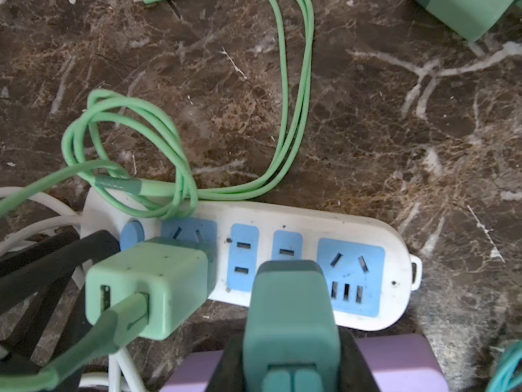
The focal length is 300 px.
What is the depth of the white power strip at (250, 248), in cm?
15.3
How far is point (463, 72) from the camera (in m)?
0.166
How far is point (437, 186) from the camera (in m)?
0.169
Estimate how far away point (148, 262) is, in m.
0.131
